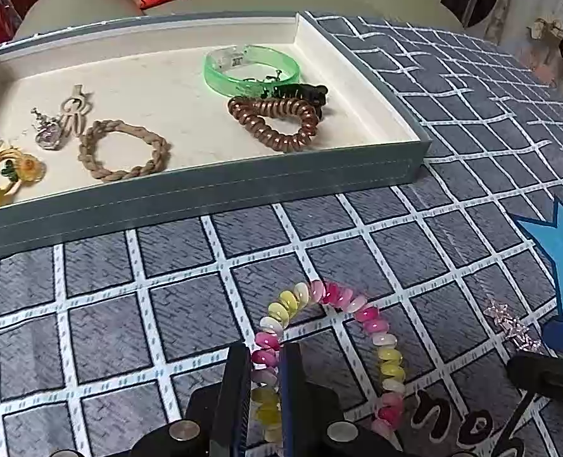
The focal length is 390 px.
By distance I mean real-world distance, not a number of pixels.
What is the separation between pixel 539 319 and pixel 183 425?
20.9 cm

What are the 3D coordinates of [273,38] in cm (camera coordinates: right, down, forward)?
(-0.7, -18.4, 34.8)

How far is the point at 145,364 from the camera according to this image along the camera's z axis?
0.477 ft

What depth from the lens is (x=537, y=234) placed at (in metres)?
0.238

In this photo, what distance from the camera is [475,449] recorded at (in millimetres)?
139

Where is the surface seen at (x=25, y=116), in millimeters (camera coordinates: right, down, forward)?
(-188, -87, 237)

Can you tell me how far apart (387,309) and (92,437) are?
5.62 inches

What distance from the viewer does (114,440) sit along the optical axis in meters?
0.123

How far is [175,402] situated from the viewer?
13.8 cm

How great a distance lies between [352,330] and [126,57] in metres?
0.291

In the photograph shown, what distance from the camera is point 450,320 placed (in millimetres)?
182

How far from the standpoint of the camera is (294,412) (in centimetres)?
8.4

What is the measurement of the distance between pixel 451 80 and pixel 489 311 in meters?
0.291

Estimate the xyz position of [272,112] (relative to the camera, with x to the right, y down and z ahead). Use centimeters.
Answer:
(-0.5, -7.8, 25.3)

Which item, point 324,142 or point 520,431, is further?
point 324,142

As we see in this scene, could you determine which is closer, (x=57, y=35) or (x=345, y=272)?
(x=345, y=272)

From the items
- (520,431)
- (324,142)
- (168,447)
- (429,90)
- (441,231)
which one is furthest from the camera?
(429,90)

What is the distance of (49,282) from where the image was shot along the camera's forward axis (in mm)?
162

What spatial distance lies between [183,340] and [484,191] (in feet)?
0.741

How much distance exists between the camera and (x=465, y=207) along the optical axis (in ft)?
0.785

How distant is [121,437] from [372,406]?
0.336 feet

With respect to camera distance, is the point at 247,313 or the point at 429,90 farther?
the point at 429,90

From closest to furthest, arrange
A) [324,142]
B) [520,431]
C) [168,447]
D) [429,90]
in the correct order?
[168,447]
[520,431]
[324,142]
[429,90]
